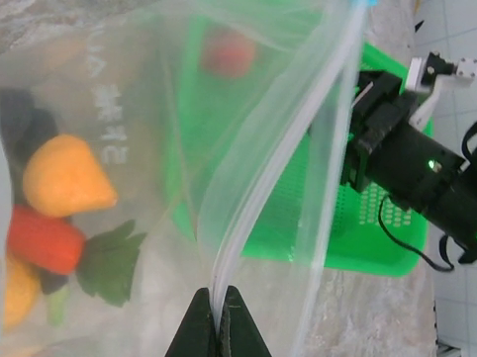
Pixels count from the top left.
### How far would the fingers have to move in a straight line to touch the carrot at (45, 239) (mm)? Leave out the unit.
272

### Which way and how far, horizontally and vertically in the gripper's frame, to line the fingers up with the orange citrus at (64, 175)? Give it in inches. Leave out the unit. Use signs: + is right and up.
-5.0, -3.1

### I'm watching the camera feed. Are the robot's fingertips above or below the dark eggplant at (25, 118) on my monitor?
below

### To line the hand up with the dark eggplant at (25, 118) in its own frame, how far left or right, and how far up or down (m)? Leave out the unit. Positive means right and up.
-0.165, -0.039

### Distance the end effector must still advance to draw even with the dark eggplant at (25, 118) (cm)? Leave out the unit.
25.1

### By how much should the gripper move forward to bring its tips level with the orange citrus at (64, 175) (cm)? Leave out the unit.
22.0

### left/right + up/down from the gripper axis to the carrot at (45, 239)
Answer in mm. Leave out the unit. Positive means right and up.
-143, -126

